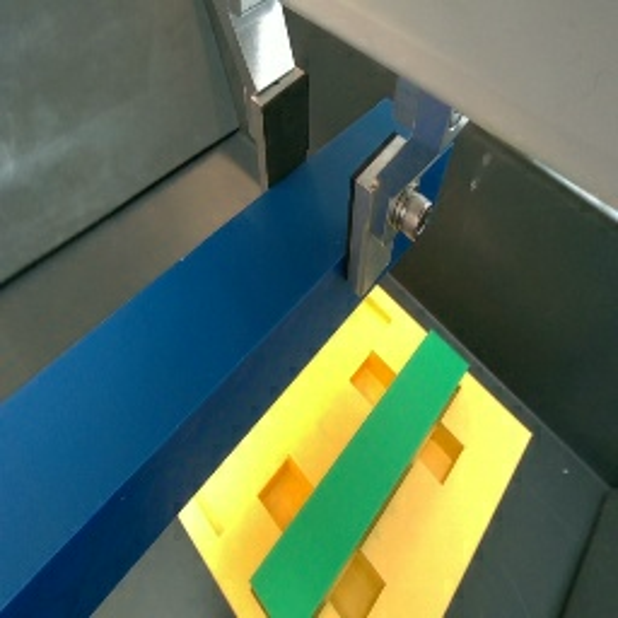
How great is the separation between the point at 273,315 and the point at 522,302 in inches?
12.32

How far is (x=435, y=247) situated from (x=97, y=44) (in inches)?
17.05

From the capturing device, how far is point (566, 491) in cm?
33.9

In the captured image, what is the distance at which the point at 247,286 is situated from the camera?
12.1 cm

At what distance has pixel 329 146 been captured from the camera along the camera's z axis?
0.16m

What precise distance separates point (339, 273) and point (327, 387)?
0.20 metres

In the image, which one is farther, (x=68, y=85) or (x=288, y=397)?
(x=68, y=85)

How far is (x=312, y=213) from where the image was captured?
0.455ft

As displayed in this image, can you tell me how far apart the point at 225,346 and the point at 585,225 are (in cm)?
31.1

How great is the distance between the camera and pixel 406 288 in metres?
0.43

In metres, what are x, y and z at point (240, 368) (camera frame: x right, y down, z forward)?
(-0.018, 0.013, 0.108)

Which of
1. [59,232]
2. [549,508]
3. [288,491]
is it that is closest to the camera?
[288,491]

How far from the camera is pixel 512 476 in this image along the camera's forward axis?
0.34 meters

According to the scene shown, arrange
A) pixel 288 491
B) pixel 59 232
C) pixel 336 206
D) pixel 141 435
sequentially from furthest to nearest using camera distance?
1. pixel 59 232
2. pixel 288 491
3. pixel 336 206
4. pixel 141 435

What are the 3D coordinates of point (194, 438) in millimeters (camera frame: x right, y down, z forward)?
(-30, 27, 105)

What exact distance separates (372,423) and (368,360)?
77 mm

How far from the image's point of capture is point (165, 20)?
0.49 m

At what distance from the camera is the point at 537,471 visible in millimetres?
346

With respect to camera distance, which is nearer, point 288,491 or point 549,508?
point 288,491

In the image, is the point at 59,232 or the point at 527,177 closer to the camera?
the point at 527,177

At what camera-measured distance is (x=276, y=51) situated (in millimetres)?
127

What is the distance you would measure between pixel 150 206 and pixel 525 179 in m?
0.41

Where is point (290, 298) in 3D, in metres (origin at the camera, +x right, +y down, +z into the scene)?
(-0.004, -0.002, 0.118)
